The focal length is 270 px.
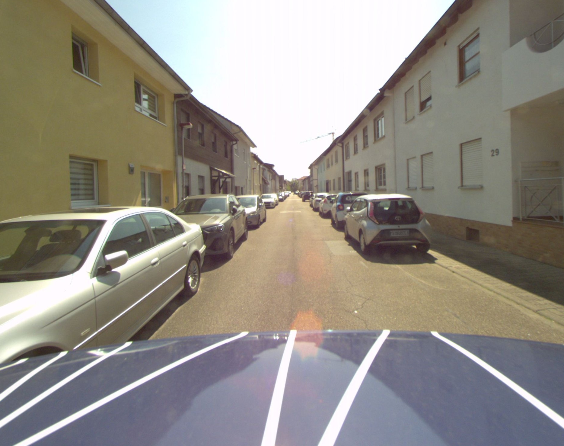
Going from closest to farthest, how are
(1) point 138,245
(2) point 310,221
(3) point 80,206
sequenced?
(1) point 138,245 < (3) point 80,206 < (2) point 310,221

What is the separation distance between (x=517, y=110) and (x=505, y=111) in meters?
0.29

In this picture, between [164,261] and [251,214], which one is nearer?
[164,261]

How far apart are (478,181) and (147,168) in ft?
31.9

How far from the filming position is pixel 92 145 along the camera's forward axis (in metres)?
6.55

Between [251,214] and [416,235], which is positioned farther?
[251,214]

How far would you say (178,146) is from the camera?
11.4 m

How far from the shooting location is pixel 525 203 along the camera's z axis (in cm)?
563

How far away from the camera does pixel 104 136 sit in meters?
6.92

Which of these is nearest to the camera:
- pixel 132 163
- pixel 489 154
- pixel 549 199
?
pixel 549 199

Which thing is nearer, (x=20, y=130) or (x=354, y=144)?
(x=20, y=130)

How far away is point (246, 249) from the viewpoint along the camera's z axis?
865 cm

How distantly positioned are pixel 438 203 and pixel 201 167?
11137 mm

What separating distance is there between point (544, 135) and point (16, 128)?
10.3m

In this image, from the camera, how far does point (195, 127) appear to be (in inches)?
524

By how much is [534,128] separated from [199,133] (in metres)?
13.5

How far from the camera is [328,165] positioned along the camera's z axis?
121ft

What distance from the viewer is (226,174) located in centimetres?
1691

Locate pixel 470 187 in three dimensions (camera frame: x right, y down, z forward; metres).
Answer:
(5.21, -0.99, 7.28)

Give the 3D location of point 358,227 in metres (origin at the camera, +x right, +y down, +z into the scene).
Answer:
(2.00, 0.11, 7.05)

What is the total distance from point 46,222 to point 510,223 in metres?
9.59

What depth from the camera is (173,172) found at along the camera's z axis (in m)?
10.9

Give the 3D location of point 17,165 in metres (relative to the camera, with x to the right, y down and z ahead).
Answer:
(-4.53, -1.00, 4.85)
